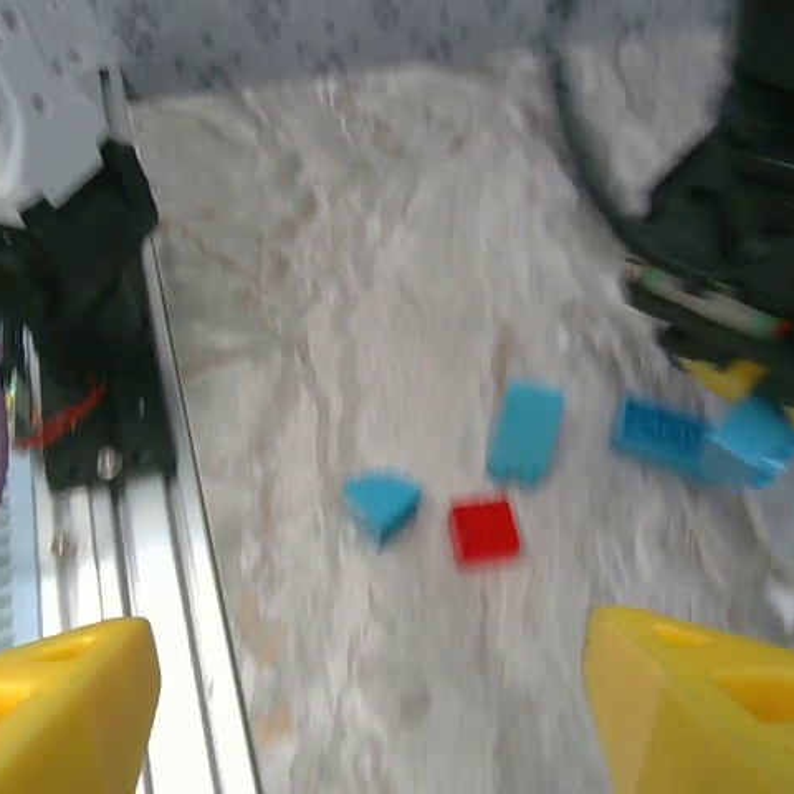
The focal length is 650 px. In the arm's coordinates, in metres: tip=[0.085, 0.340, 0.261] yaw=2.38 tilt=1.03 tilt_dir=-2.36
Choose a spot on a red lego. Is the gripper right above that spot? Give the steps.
Red lego: at (485, 530)
Spot straight below the gripper: (347, 767)
Error right in the image ≈ 0.074 m
Error up in the image ≈ 0.109 m
Image right, in the arm's axes = (cos(yaw), sin(yaw)) = (cos(2.38), sin(2.38)) = (-0.724, 0.690)
Image up, in the arm's axes = (-sin(yaw), cos(yaw)) = (-0.690, -0.724)
Move = error right × image right + error up × image up = 0.074 × (-0.724, 0.690) + 0.109 × (-0.690, -0.724) = (-0.129, -0.028) m
Target = tip + move = (0.085, 0.340) + (-0.129, -0.028) = (-0.044, 0.312) m
Length of the move = √((-0.129)² + (-0.028)²) = 0.132 m
Lined up (within 0.02 m)? 0.132 ≥ 0.02, so no
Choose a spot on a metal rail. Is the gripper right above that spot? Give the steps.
Metal rail: at (131, 548)
Spot straight below the gripper: (347, 767)
Error right in the image ≈ -0.117 m
Error up in the image ≈ 0.105 m
Image right, in the arm's axes = (cos(yaw), sin(yaw)) = (cos(2.38), sin(2.38)) = (-0.724, 0.690)
Image up, in the arm's axes = (-sin(yaw), cos(yaw)) = (-0.690, -0.724)
Move = error right × image right + error up × image up = -0.117 × (-0.724, 0.690) + 0.105 × (-0.690, -0.724) = (0.012, -0.157) m
Target = tip + move = (0.085, 0.340) + (0.012, -0.157) = (0.097, 0.183) m
Length of the move = √(0.012² + (-0.157)²) = 0.157 m
Lined up (within 0.02 m)? 0.157 ≥ 0.02, so no
